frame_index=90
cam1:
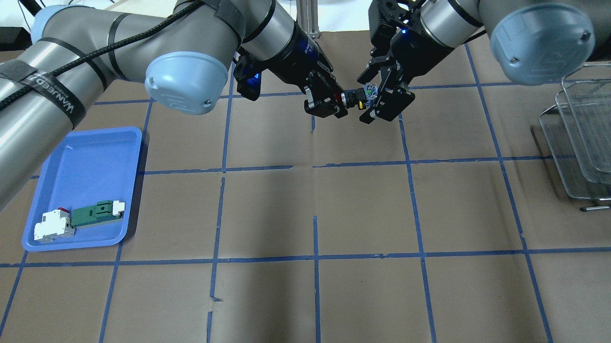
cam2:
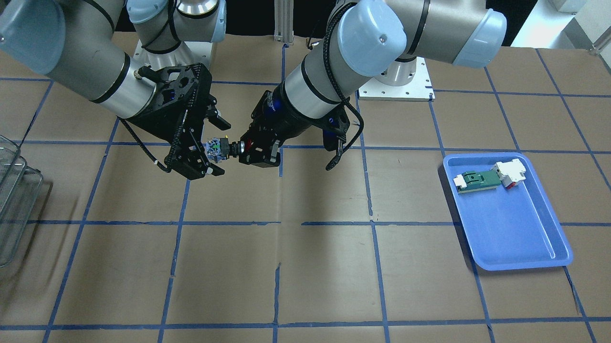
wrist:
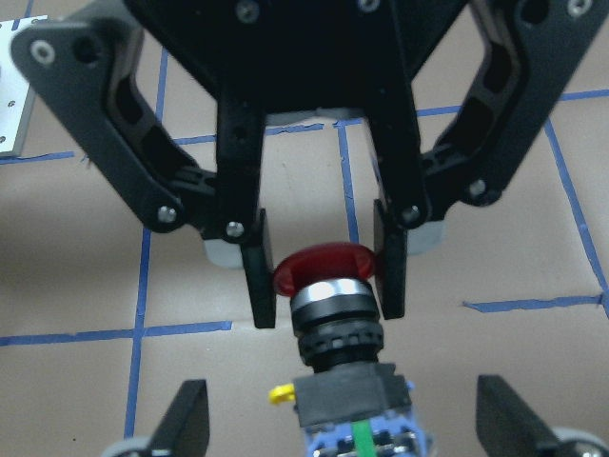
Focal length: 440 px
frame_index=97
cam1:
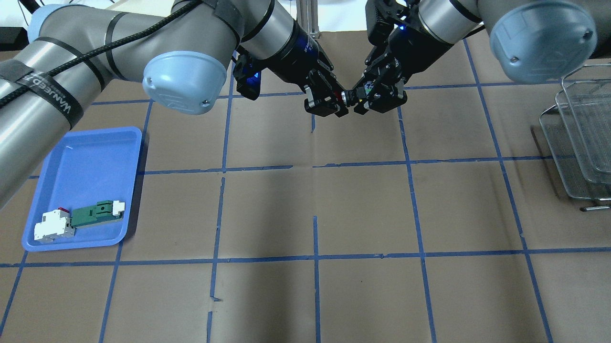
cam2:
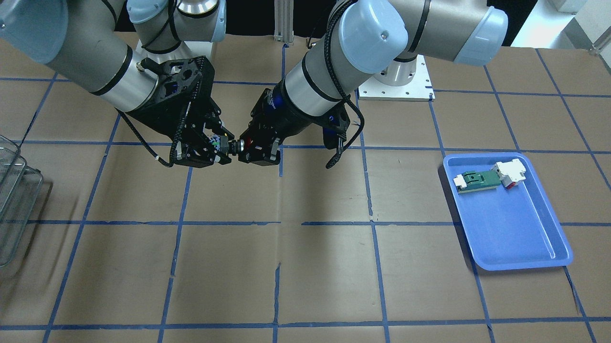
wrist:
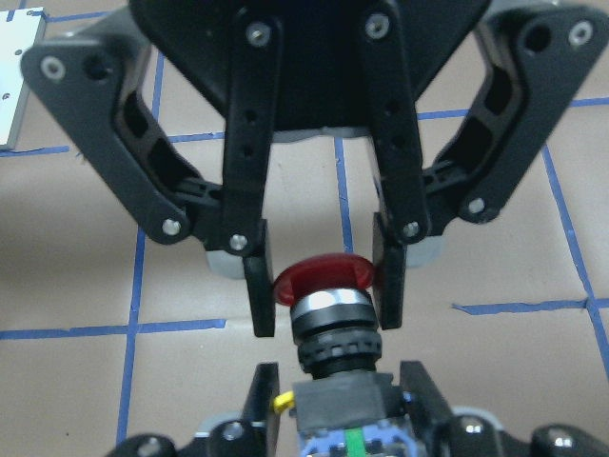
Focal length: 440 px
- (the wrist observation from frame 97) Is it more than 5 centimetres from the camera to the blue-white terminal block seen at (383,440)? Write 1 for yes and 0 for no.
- 1
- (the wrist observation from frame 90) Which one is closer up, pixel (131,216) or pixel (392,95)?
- Pixel (392,95).
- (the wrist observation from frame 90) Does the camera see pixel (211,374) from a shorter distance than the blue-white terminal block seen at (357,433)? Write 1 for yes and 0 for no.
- 0
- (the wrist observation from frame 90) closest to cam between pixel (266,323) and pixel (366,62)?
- Pixel (366,62).
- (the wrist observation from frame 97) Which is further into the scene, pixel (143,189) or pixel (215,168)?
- Pixel (215,168).
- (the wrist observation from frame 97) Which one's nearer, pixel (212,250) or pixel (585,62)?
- Pixel (585,62).
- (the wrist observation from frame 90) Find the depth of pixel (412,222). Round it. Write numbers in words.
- Thirteen centimetres.
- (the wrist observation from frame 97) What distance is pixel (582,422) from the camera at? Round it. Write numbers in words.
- Forty-one centimetres.
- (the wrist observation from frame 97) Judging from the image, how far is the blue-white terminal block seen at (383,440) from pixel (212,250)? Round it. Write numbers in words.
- Seven centimetres.
